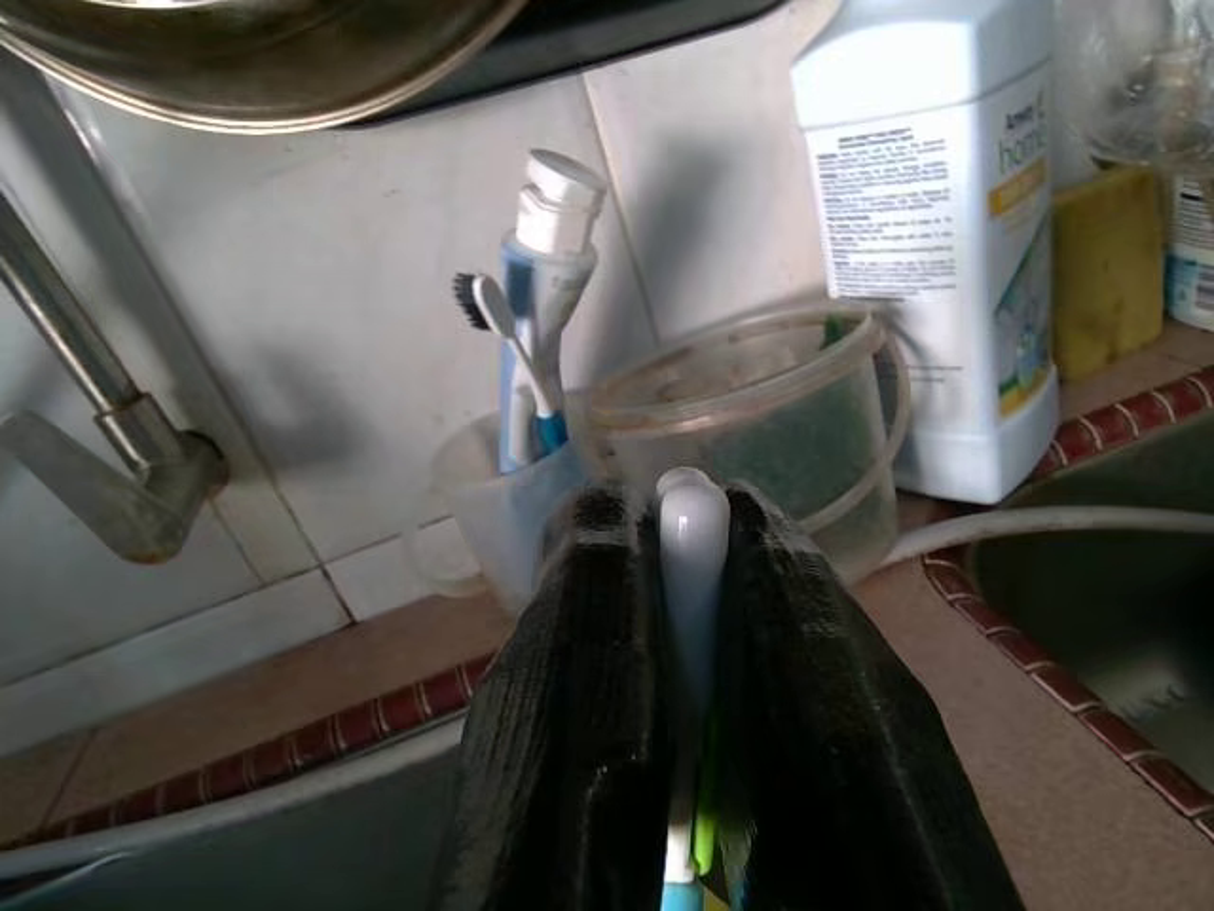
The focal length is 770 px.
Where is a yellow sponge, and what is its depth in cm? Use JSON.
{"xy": [1106, 219], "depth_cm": 36.0}
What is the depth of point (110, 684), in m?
0.37
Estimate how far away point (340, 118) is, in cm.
26.8
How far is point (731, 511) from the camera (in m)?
0.09
